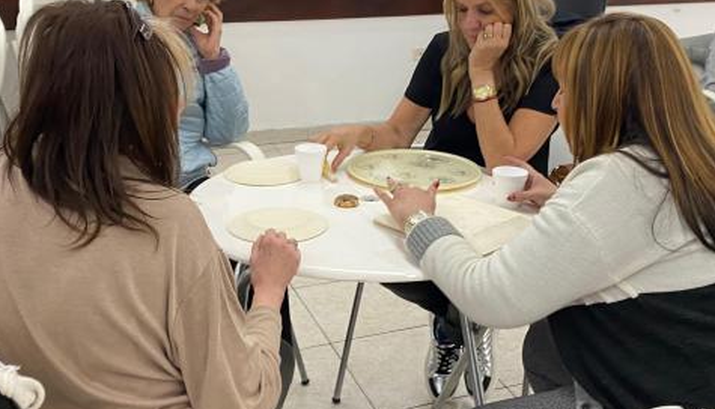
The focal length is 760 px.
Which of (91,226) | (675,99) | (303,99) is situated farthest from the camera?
(303,99)

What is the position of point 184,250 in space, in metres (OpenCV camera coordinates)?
(-0.22, 0.06, 0.97)

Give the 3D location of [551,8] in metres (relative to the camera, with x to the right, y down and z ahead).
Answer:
(0.51, -0.52, 1.98)

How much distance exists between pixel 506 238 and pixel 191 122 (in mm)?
1207

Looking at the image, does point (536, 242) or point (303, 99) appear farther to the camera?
point (303, 99)

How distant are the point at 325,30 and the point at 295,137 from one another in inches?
24.7

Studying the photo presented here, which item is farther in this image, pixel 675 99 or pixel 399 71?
pixel 399 71

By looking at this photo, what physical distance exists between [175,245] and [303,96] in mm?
3419

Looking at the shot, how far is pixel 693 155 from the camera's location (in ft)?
3.57

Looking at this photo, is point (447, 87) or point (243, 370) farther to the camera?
point (447, 87)

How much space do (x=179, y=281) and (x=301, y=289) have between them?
1854 mm

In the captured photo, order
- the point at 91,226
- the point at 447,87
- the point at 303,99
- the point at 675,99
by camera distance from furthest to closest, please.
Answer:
the point at 303,99, the point at 447,87, the point at 675,99, the point at 91,226

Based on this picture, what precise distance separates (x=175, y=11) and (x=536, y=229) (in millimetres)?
1531

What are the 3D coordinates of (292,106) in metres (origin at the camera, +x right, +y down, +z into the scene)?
(-0.37, -0.56, 4.31)

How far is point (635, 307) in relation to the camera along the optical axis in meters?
1.10

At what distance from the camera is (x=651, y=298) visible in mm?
1093

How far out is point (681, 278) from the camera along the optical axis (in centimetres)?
108

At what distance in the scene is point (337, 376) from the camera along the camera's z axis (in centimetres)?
222

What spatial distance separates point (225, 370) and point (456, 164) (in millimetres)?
956

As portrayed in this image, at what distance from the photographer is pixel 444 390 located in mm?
2112

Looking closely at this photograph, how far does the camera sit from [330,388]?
223cm

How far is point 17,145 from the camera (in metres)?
0.96

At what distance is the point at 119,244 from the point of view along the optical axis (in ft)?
3.10
